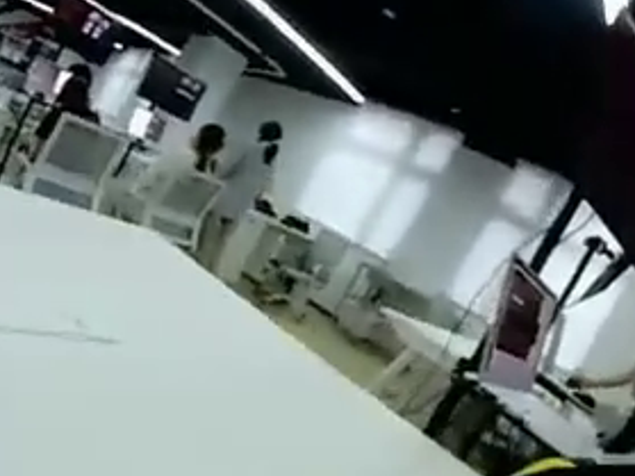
Pixel [64, 144] has a depth from the camera of 2.3 meters.
In the real scene, pixel [12, 201] and pixel [397, 319] are separated by 1.8 meters, point to point.
From where the picture was taken, pixel [397, 319] is about 2.3 meters away.
In camera coordinates, pixel [633, 247] has a depth of 0.9 meters.
Taking pixel [542, 329] as the reference, pixel [112, 133] is farther away by 1.5 meters.
The distance separating pixel [360, 76] and pixel [542, 329] is roughly 5.1 meters.
